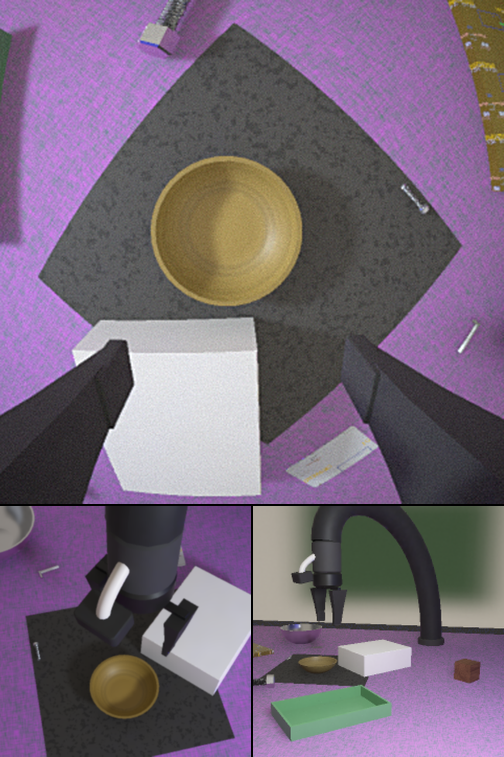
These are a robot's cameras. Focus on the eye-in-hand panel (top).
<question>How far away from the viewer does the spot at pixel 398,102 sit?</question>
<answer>20.7 cm</answer>
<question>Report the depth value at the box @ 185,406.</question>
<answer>19.0 cm</answer>
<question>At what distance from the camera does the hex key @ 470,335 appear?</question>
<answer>24.8 cm</answer>
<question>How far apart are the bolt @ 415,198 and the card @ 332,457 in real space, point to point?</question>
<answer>25.8 cm</answer>
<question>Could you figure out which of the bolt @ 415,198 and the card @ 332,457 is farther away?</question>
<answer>The card</answer>
